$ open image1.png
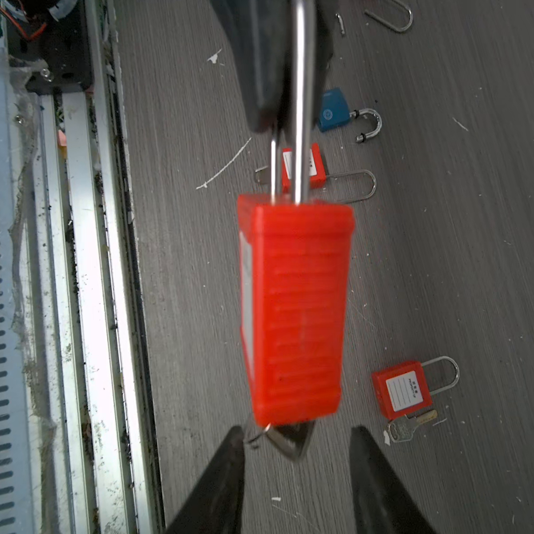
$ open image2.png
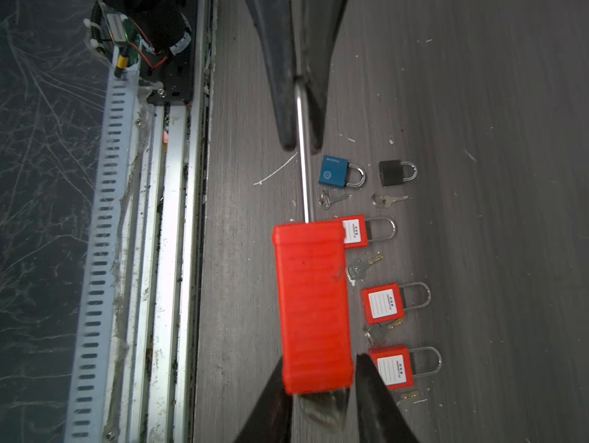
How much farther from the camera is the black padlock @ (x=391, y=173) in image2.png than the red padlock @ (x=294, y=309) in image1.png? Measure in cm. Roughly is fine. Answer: 28 cm
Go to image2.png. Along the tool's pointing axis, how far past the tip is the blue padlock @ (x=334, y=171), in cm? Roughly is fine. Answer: 26 cm
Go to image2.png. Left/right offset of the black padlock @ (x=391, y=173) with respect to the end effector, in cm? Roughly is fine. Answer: 9 cm to the right
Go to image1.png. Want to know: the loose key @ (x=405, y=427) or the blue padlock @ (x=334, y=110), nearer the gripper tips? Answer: the loose key
